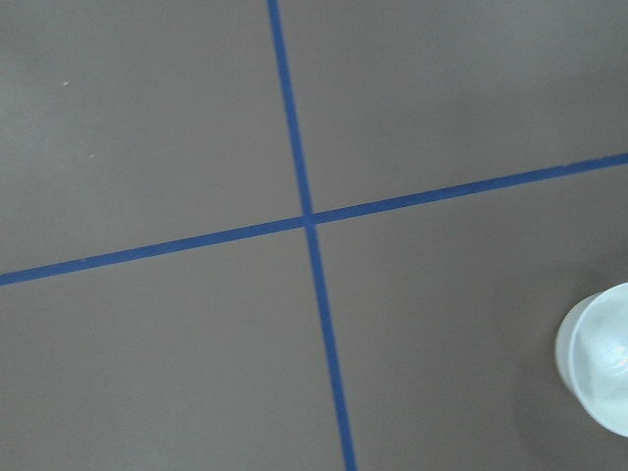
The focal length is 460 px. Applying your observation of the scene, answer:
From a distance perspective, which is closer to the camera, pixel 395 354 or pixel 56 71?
pixel 395 354

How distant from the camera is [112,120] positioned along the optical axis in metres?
0.418

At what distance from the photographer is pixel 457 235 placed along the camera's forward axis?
1.318 ft

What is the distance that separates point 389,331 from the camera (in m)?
0.398

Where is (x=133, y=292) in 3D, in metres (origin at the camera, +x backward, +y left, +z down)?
(-0.407, 0.161, 0.049)

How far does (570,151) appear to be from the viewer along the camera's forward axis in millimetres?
404

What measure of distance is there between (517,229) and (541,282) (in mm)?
50

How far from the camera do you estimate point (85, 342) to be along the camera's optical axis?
0.405m

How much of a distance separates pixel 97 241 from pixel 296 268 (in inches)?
7.14

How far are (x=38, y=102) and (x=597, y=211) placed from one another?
1.688 feet

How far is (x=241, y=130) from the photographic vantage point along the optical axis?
414 millimetres

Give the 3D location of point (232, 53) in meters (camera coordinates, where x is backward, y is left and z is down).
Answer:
(-0.419, 0.076, -0.170)

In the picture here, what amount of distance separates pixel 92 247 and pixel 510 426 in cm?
39.8

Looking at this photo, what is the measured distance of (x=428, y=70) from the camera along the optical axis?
0.412m

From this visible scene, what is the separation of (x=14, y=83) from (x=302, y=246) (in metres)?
0.310

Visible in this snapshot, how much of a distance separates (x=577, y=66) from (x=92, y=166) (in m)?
0.447

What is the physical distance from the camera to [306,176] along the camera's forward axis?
0.409 m

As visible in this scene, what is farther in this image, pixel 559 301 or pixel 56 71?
pixel 56 71

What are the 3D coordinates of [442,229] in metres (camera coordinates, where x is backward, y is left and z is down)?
(-0.403, -0.112, -0.008)

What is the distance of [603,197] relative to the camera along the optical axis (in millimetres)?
400
